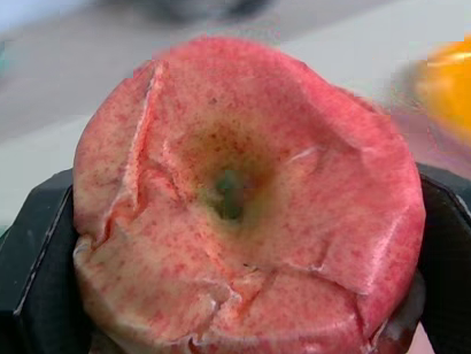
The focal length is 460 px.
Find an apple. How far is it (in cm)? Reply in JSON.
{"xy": [248, 224], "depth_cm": 7.1}
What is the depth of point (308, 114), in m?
0.074
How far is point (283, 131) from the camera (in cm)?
7.5
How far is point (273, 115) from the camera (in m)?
0.076
